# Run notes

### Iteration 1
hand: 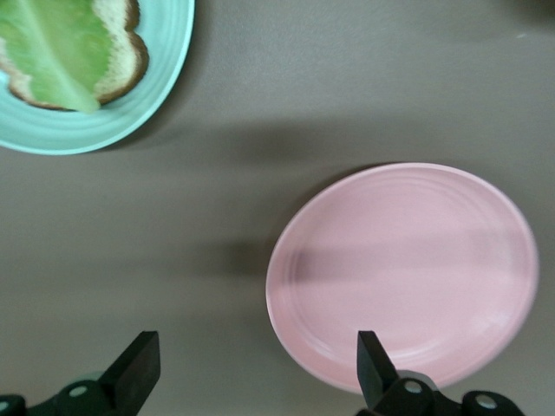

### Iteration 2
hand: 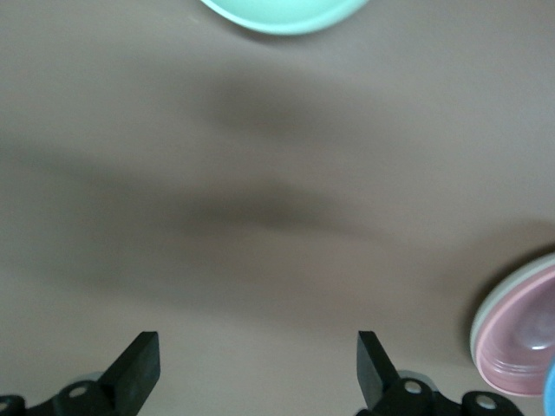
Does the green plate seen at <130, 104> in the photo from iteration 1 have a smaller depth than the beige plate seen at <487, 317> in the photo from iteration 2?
Yep.
